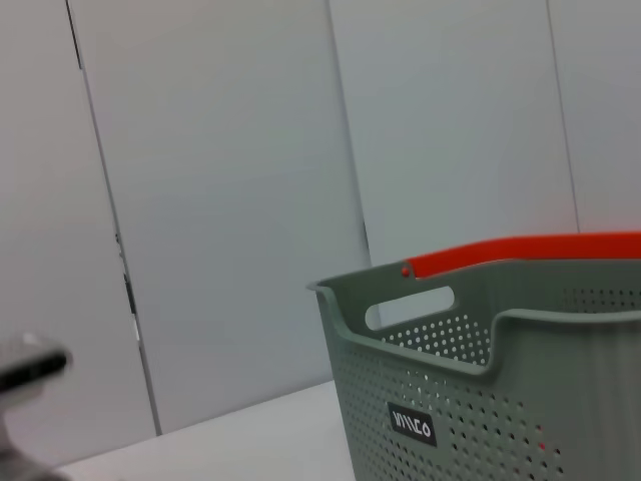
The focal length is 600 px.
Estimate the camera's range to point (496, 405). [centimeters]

35.0 cm

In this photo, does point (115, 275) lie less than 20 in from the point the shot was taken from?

No

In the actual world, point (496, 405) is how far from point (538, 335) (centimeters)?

6.4 cm

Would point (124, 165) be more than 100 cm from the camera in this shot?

No

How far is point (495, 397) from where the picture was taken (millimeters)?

348 mm

